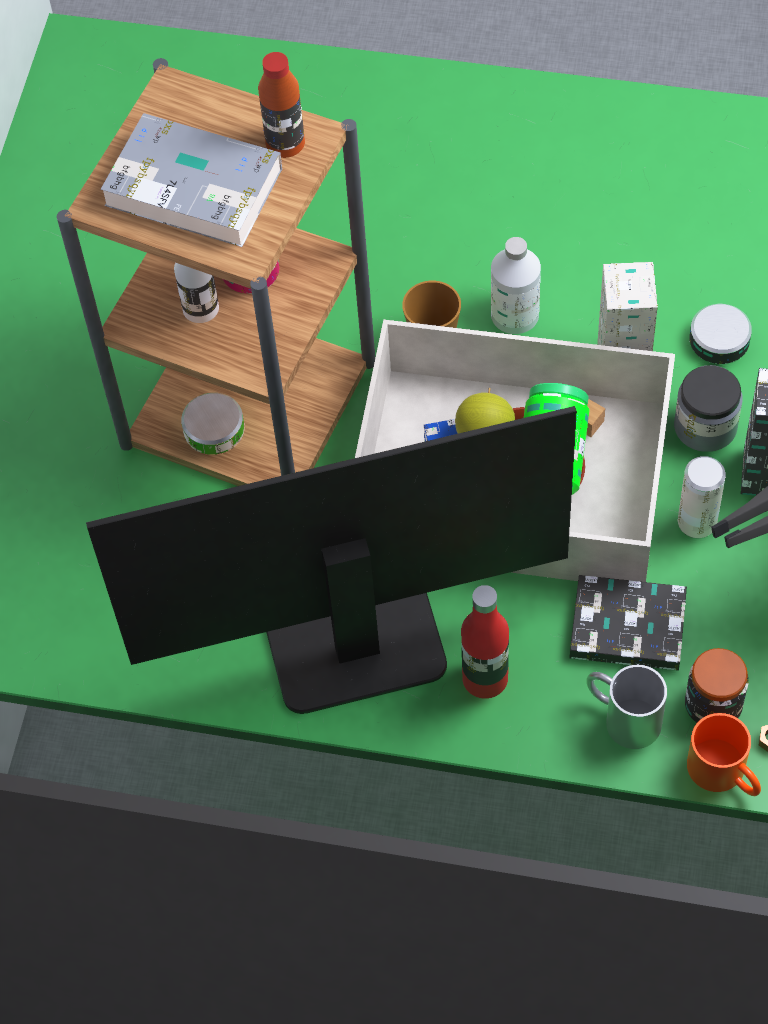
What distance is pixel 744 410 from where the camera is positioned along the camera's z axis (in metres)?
3.119

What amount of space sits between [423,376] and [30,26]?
868mm

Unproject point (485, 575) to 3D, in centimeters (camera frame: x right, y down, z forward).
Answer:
(13.1, 8.2, 288.9)

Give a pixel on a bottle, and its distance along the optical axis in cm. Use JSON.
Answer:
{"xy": [196, 294], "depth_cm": 284.5}

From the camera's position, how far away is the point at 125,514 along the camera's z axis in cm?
255.1

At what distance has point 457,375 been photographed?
315.3cm

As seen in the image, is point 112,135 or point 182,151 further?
point 112,135

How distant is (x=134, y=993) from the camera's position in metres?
3.150

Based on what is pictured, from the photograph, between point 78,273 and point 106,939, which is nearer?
point 78,273

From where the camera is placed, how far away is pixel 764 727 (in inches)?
112.70

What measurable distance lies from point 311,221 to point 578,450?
0.609 m

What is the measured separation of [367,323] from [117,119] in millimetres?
617

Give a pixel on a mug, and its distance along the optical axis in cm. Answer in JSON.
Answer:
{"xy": [632, 704], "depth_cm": 290.0}

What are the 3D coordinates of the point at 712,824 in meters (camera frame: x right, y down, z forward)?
(0.559, 0.532, 3.817)

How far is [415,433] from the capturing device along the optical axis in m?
3.119

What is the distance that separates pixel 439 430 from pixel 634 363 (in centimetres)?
28.2

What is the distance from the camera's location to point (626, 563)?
9.619 ft

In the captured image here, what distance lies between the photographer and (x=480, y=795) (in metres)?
3.861

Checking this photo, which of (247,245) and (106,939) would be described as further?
(106,939)
